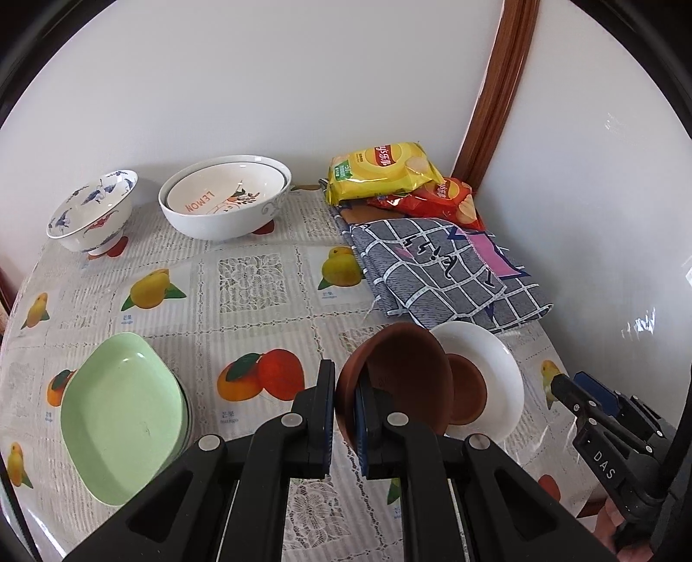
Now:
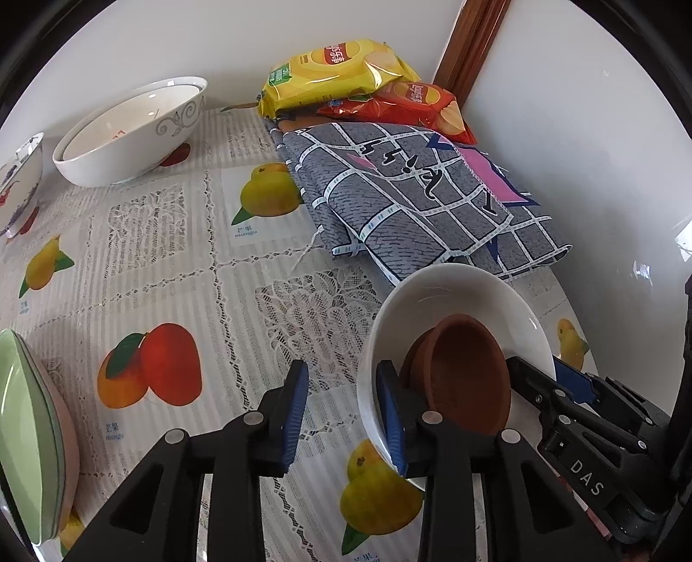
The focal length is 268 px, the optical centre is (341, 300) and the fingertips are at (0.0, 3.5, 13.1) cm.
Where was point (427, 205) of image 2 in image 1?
[445, 284]
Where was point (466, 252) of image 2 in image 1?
[469, 314]
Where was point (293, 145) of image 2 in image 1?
[360, 239]
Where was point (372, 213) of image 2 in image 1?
[413, 291]
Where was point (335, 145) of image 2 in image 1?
[387, 240]
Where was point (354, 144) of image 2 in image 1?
[399, 238]
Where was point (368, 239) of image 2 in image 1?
[410, 307]
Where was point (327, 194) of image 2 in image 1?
[385, 277]
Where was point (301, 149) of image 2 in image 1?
[366, 242]
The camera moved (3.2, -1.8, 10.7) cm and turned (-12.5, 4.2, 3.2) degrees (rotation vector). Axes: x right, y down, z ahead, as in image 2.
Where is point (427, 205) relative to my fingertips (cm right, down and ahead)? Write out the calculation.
Same point in image 1: (445, 284)
Lens distortion: too large to triangulate
Depth ~ 19.2 cm
Right of the camera ~ 6.7 cm
Down from the camera ~ -7.4 cm
From the fingertips = (right, down, depth) - fingertips = (6.7, -7.4, 19.2) - (0.0, 3.5, 13.1) = (6.7, -10.9, 6.1) cm
Is that point where the fingertips would close? no
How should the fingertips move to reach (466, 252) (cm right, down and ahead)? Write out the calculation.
Same point in image 1: (469, 314)
Lens distortion: too large to triangulate
Depth ~ 18.2 cm
Right of the camera ~ 9.3 cm
Down from the camera ~ -3.6 cm
From the fingertips = (right, down, depth) - fingertips = (9.3, -3.6, 18.2) - (0.0, 3.5, 13.1) = (9.3, -7.1, 5.1) cm
Is that point where the fingertips would close? no
